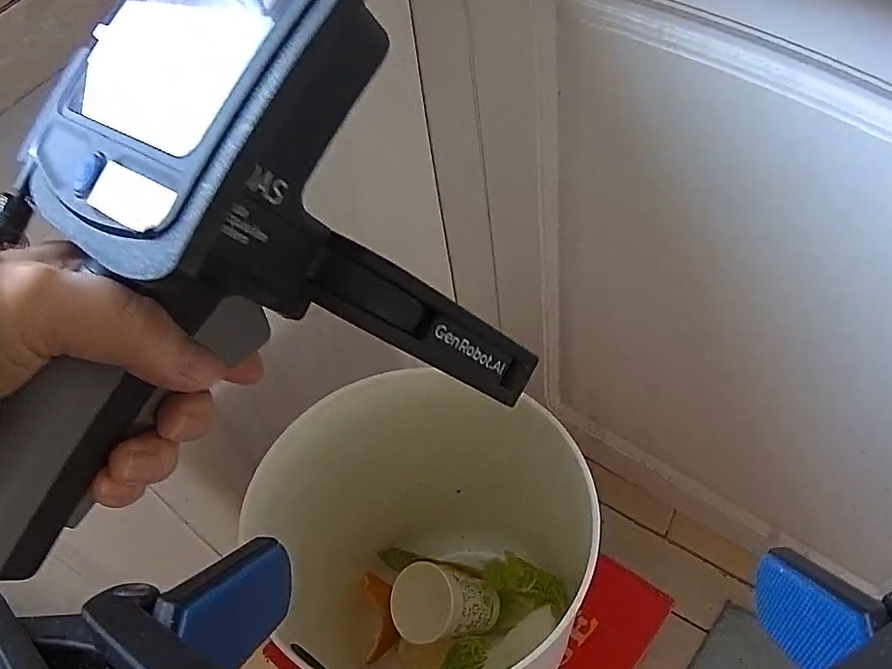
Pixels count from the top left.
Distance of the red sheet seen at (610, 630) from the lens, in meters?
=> About 0.769 meters.
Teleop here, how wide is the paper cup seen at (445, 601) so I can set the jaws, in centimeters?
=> About 6.8 centimeters across.
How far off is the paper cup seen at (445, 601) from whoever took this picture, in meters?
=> Maybe 0.605 meters.
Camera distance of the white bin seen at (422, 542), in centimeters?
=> I'd estimate 68.5 centimeters.
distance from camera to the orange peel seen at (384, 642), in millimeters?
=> It's 641 millimeters away.
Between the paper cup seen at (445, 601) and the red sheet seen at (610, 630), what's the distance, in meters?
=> About 0.247 meters.
